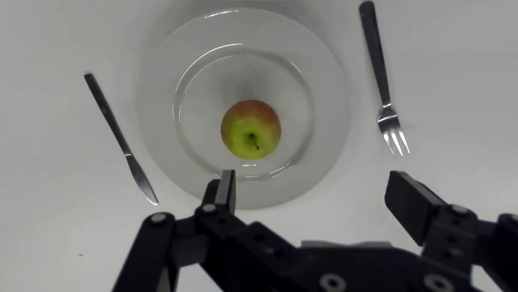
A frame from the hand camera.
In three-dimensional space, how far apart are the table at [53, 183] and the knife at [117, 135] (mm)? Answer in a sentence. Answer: The distance separating the table at [53, 183] and the knife at [117, 135] is roughly 138mm.
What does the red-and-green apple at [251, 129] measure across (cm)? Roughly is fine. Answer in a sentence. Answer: Width-wise, the red-and-green apple at [251, 129] comes in at 6cm.
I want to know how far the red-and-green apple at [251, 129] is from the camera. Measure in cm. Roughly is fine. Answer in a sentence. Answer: Measured from the camera, the red-and-green apple at [251, 129] is 29cm away.
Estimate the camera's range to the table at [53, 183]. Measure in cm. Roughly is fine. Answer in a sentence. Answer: The estimated depth of the table at [53, 183] from the camera is 41cm.
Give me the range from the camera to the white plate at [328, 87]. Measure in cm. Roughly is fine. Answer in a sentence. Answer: From where the picture was taken, the white plate at [328, 87] is about 32cm away.
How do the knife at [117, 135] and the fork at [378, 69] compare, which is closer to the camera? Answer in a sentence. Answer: Between the knife at [117, 135] and the fork at [378, 69], the one closer to the camera is the fork.
